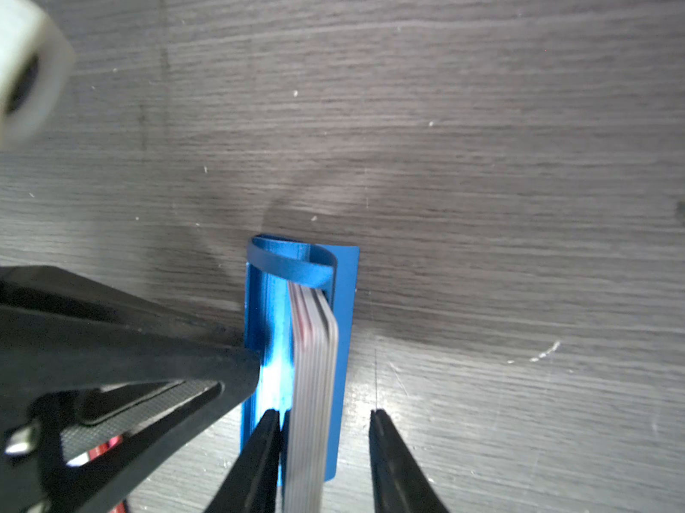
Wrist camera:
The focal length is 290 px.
Of the two, point (218, 311) and the small blue stand at (267, 319), the one nearest the camera is the small blue stand at (267, 319).
Measured from the camera, point (217, 396) is 10 cm away.
In camera coordinates, point (543, 26) has a depth of 10 cm.
The camera sees point (451, 338) at a depth of 12 cm.
The distance from the camera to point (343, 184) is 12 cm.
The range from the camera to point (368, 153) is 11 cm.
Point (470, 20) lies at roughly 10 cm from the camera.
